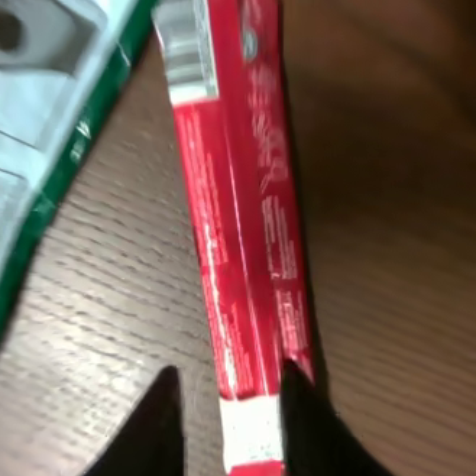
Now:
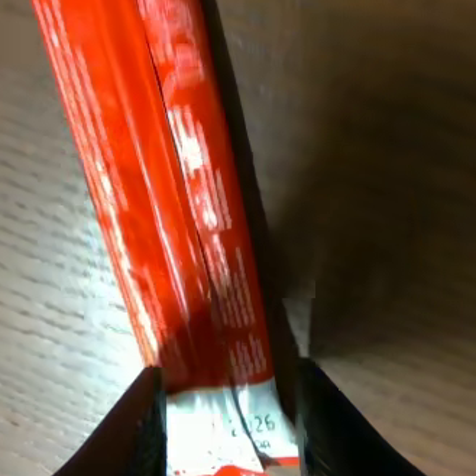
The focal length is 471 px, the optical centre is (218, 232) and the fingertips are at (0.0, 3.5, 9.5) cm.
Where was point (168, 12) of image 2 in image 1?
[270, 136]
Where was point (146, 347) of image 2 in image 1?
[225, 364]
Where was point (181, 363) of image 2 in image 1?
[250, 376]
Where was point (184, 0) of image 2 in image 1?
[281, 129]
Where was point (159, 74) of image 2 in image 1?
[260, 173]
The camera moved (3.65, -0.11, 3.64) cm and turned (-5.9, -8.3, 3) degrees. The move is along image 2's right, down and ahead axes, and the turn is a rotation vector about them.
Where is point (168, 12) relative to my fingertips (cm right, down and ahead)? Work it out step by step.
Same point in image 1: (270, 136)
Lens distortion: small
Corrected for the turn = (270, 136) rotated by (5.9, 8.3, -3) degrees = (336, 76)
Disparity in x = 336 - 168 = 168 px
Pixels from centre = 336 - 218 = 118 px
Depth = (focal length · move right - pixels from centre · move ahead) / disparity = (471 · 3.65 - 118 · 3.64) / 168 = (1719.15 - 429.52) / 168 = 1289.63 / 168 = 7.7 cm
Right of the camera = (x - centre x) · depth / focal length = (168 - 218) · 7.7 / 471 = -0.8 cm
Down from the camera = (y - centre y) · depth / focal length = (12 - 232) · 7.7 / 471 = -3.6 cm
Offset = (right, down, depth) - fingertips = (-0.8, -3.6, 7.7) - (0.0, 3.5, 9.5) = (-0.8, -7.1, -1.8) cm
If I closed now, would that point be between the fingertips? no
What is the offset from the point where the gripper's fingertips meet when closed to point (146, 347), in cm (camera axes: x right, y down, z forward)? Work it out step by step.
Same point in image 1: (225, 364)
Lens distortion: small
Corrected for the turn = (225, 364) rotated by (5.9, 8.3, -3) degrees = (299, 312)
Disparity in x = 299 - 146 = 153 px
Pixels from centre = 299 - 218 = 81 px
Depth = (focal length · move right - pixels from centre · move ahead) / disparity = (471 · 3.65 - 81 · 3.64) / 153 = (1719.15 - 294.84) / 153 = 1424.31 / 153 = 9.3 cm
Right of the camera = (x - centre x) · depth / focal length = (146 - 218) · 9.3 / 471 = -1.4 cm
Down from the camera = (y - centre y) · depth / focal length = (347 - 232) · 9.3 / 471 = 2.3 cm
Offset = (right, down, depth) - fingertips = (-1.4, 2.3, 9.3) - (0.0, 3.5, 9.5) = (-1.4, -1.2, -0.2) cm
If I closed now, would that point be between the fingertips? maybe
